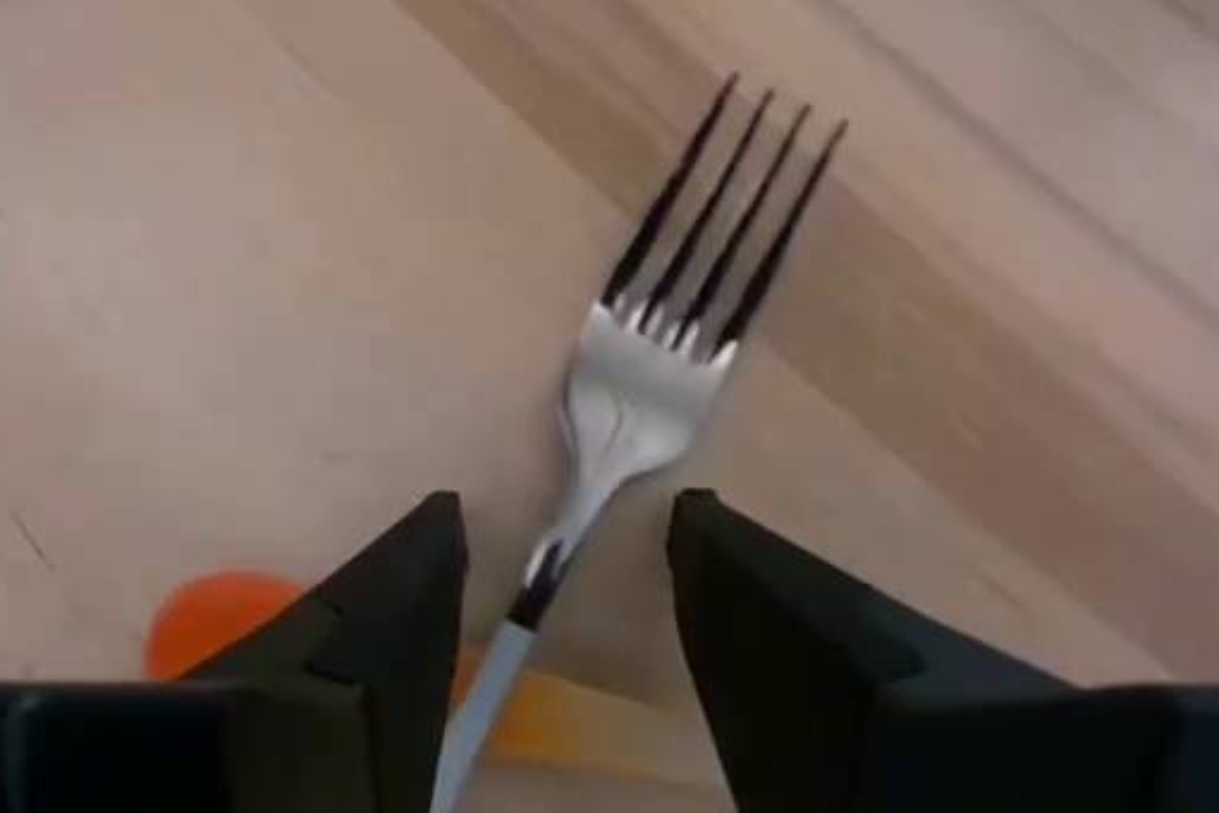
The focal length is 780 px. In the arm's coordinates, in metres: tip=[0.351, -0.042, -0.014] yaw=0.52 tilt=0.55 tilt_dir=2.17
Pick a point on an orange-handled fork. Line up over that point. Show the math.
Orange-handled fork: pixel (629, 407)
Going straight down, the gripper lands at: (575, 520)
Offset right in the picture ≈ 0.008 m
Offset up in the picture ≈ 0.016 m
Picture right, in the arm's axes = (cos(yaw), sin(yaw)) = (cos(0.52), sin(0.52)) = (0.868, 0.497)
Picture up, in the arm's axes = (-sin(yaw), cos(yaw)) = (-0.497, 0.868)
Move = offset right * picture right + offset up * picture up = 0.008 * (0.868, 0.497) + 0.016 * (-0.497, 0.868) = (-0.001, 0.018) m
New position = tip + move = (0.351, -0.042) + (-0.001, 0.018) = (0.350, -0.024) m
Distance to move = sqrt((-0.001)^2 + 0.018^2) = 0.018 m
Lined up before moving (within 0.02 m)? 0.018 < 0.02, so yes
